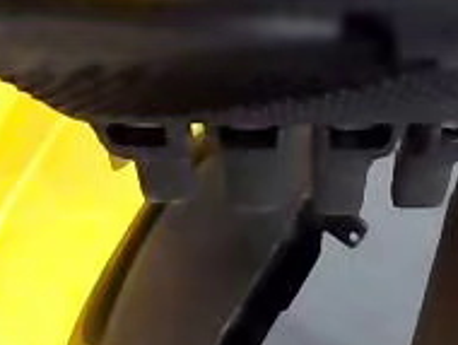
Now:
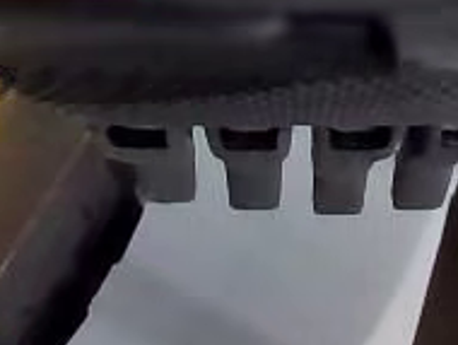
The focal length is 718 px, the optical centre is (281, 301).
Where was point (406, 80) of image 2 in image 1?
on the gripper
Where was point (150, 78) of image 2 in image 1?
on the gripper
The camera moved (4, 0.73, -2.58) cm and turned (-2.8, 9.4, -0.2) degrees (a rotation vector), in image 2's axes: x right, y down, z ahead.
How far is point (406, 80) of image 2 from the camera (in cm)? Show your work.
In image 1: it moves with the camera, so can't triangulate
Depth ≈ 6.2 cm
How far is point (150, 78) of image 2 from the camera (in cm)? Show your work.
In image 1: it moves with the camera, so can't triangulate
Depth ≈ 6.3 cm
